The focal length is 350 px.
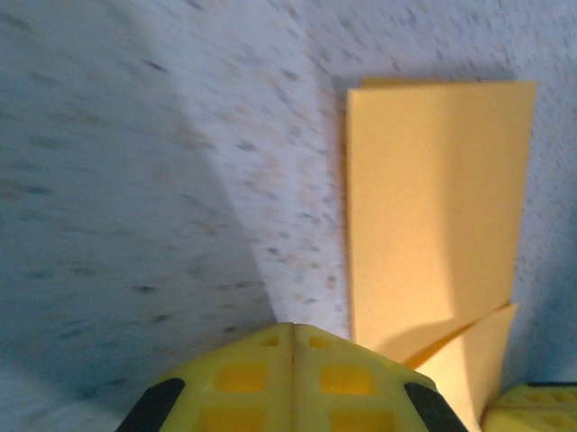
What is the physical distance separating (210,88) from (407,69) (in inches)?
2.60

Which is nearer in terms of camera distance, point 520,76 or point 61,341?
point 61,341

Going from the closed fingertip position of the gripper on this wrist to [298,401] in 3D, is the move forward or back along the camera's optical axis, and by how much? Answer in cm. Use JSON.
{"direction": "back", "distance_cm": 3.5}

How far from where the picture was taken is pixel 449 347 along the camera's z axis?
0.144 metres

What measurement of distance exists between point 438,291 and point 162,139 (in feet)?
0.378

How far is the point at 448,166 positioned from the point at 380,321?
0.200 feet

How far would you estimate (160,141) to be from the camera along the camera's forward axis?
6.9 centimetres

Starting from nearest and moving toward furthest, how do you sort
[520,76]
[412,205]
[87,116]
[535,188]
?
[87,116] → [412,205] → [520,76] → [535,188]

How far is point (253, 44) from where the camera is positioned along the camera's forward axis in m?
0.078

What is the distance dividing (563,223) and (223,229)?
21.8cm

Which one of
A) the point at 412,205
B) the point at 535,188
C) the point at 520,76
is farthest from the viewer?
the point at 535,188

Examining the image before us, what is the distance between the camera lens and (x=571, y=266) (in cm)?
22.4

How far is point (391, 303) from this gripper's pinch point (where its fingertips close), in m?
0.043

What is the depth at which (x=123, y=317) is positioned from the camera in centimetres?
7.0

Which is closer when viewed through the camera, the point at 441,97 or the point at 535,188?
the point at 441,97

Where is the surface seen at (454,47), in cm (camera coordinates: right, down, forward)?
(5.7, -5.8, 12.0)

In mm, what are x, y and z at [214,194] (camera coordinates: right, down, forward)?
(-16, -5, 77)

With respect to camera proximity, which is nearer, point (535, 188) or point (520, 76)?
point (520, 76)

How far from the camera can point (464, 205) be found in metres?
0.137

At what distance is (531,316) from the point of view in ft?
0.649

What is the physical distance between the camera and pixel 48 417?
6.5 centimetres

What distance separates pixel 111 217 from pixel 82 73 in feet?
0.085

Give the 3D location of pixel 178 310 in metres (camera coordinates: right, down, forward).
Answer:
(-0.024, 0.021, 0.076)

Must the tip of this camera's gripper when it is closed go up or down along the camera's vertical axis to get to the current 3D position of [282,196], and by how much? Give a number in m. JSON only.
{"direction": "up", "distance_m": 0.039}

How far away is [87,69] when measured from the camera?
0.061 metres

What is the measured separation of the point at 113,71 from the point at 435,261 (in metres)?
0.118

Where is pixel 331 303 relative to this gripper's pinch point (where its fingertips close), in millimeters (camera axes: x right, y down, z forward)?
(11, -8, 10)
